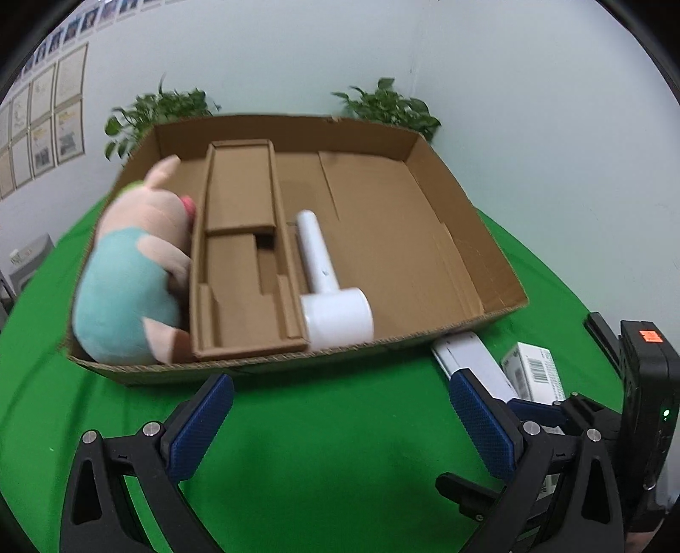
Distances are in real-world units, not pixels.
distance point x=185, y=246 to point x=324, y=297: 5.0in
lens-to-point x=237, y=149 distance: 10.3in
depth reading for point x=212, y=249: 8.4in
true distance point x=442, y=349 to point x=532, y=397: 4.1in
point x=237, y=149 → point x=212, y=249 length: 5.6in
